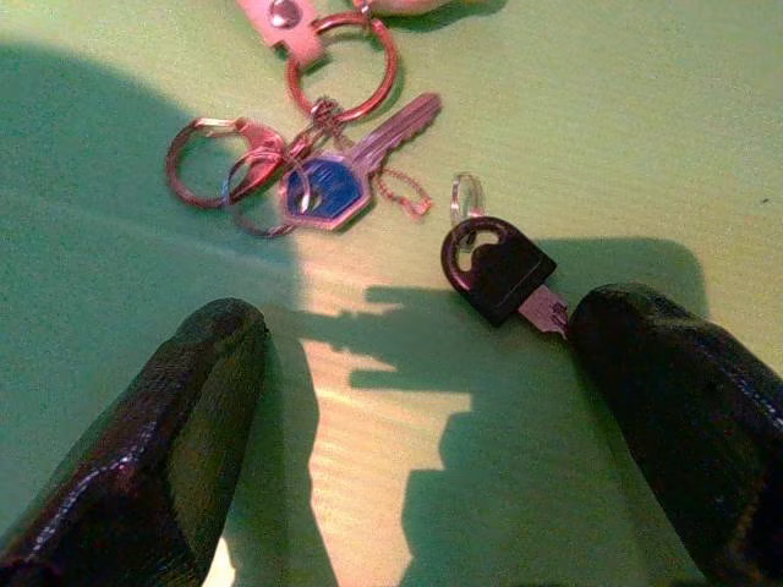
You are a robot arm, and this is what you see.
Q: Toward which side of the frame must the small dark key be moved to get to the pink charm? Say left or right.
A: Left
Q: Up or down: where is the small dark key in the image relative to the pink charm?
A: Down
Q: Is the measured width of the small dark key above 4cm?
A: No
